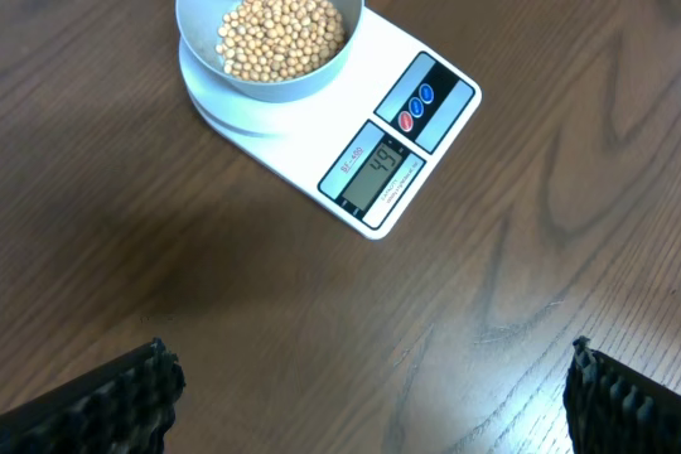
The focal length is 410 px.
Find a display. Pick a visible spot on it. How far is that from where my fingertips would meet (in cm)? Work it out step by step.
Where the fingertips would meet: pixel (372, 372), depth: about 9.5 cm
Display: pixel (382, 163), depth: about 30.7 cm
Forward = object depth - fingertip depth = 30.7 - 9.5 = 21.2 cm
Right of the fingertips: about 0.5 cm
Down from the fingertips: about -8.2 cm
Straight-line distance = sqrt(forward^2 + right^2 + down^2) = sqrt(21.2^2 + 0.5^2 + (-8.2)^2) = 22.7 cm
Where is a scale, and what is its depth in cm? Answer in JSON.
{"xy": [355, 140], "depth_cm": 30.7}
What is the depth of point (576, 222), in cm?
32.2
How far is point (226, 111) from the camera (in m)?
0.29
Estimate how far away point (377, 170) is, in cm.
30.6
